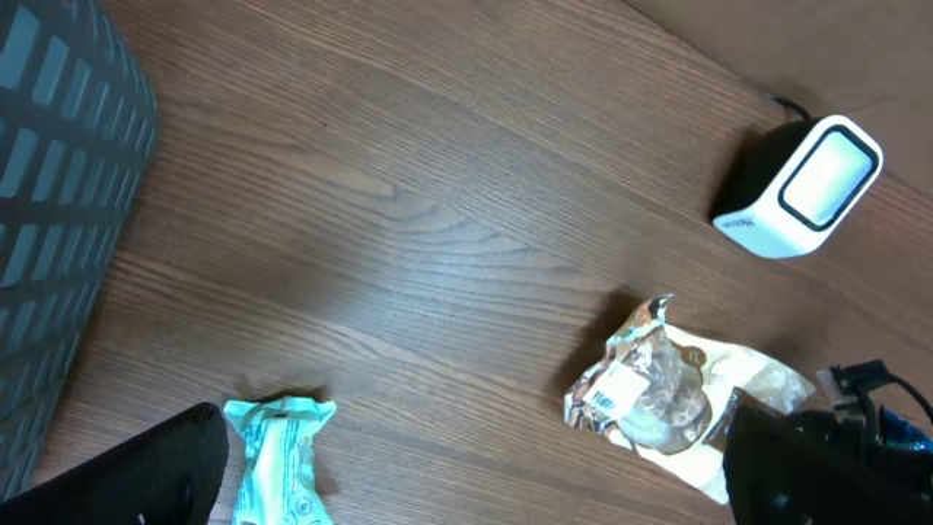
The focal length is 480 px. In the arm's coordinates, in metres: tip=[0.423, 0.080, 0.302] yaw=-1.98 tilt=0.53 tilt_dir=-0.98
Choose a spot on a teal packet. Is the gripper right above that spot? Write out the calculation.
Teal packet: at (277, 425)
Going straight down, the gripper lands at: (354, 297)
Offset right in the picture ≈ -0.057 m
Offset up in the picture ≈ -0.088 m
Picture right, in the arm's axes = (cos(yaw), sin(yaw)) = (cos(-1.98), sin(-1.98)) = (-0.398, -0.917)
Picture up, in the arm's axes = (-sin(yaw), cos(yaw)) = (0.917, -0.398)
Move = offset right × picture right + offset up × picture up = -0.057 × (-0.398, -0.917) + (-0.088) × (0.917, -0.398) = (-0.058, 0.087) m
New position = tip + move = (0.423, 0.080) + (-0.058, 0.087) = (0.365, 0.167) m
Length of the move = √((-0.058)² + 0.087²) = 0.105 m
Lined up (within 0.02 m)? 0.105 ≥ 0.02, so no
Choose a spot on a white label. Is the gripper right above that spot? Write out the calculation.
White label: at (620, 387)
Going straight down, the gripper lands at: (354, 297)
Offset right in the picture ≈ 0.217 m
Offset up in the picture ≈ -0.075 m
Picture right, in the arm's axes = (cos(yaw), sin(yaw)) = (cos(-1.98), sin(-1.98)) = (-0.398, -0.917)
Picture up, in the arm's axes = (-sin(yaw), cos(yaw)) = (0.917, -0.398)
Move = offset right × picture right + offset up × picture up = 0.217 × (-0.398, -0.917) + (-0.075) × (0.917, -0.398) = (-0.155, -0.169) m
New position = tip + move = (0.423, 0.080) + (-0.155, -0.169) = (0.268, -0.089) m
Length of the move = √((-0.155)² + (-0.169)²) = 0.229 m
Lined up (within 0.02 m)? 0.229 ≥ 0.02, so no
